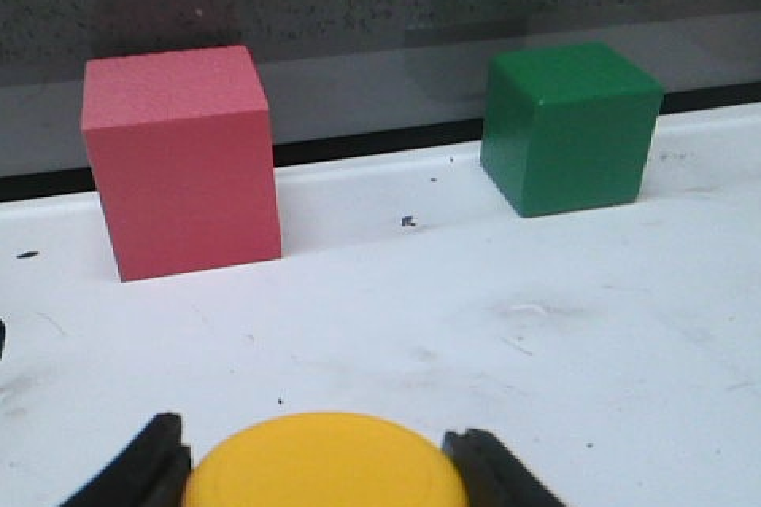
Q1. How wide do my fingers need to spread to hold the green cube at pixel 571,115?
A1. About 64 mm across.

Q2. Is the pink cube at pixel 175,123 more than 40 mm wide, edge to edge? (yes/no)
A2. Yes.

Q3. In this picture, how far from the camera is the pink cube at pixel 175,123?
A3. I'd estimate 249 mm.

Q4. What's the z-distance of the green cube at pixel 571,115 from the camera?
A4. Looks like 281 mm.

